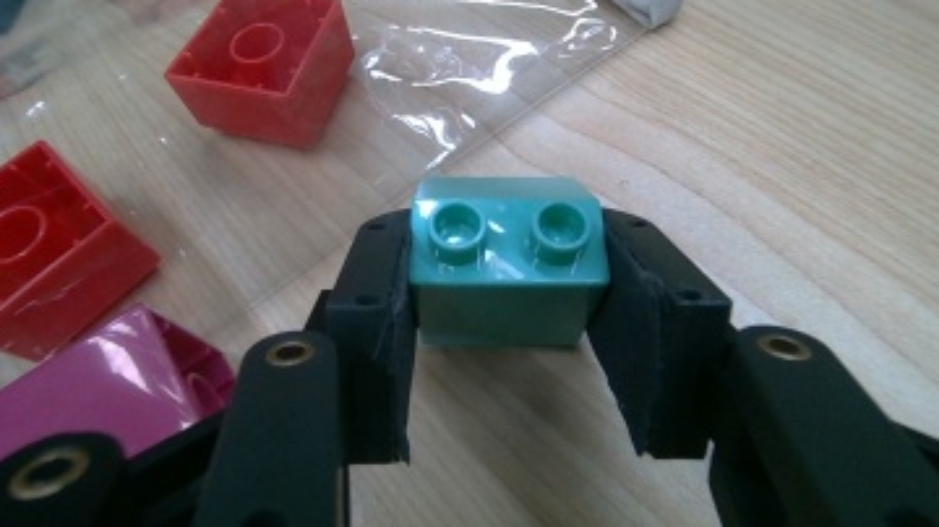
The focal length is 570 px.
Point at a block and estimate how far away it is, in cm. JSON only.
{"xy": [259, 69], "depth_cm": 12.8}
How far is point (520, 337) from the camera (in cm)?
10.6
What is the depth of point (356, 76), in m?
0.15
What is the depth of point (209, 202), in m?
0.14
